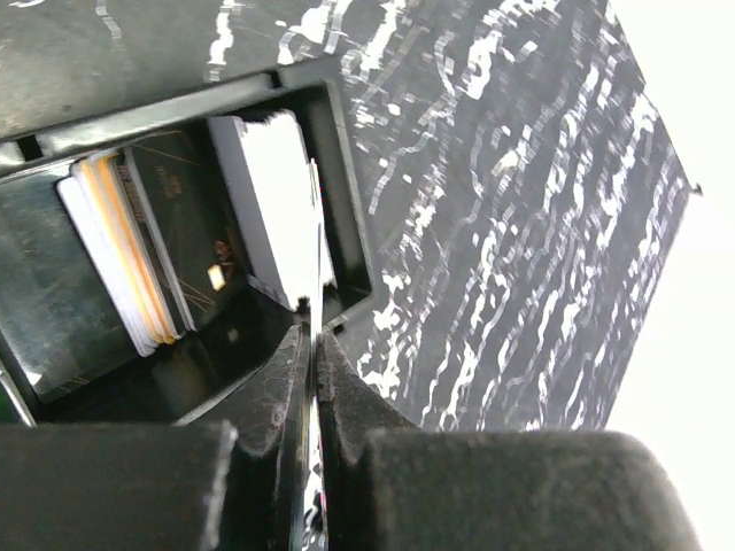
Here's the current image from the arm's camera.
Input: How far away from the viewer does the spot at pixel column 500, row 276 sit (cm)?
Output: 46.8 centimetres
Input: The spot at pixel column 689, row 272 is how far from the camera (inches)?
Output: 31.1 inches
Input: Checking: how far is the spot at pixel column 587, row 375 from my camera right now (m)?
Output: 0.655 metres
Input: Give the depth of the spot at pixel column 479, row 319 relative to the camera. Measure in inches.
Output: 18.1 inches
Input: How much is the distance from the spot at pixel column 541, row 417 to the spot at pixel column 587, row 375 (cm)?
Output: 11.1 centimetres
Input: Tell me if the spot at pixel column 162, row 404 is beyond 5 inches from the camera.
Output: yep
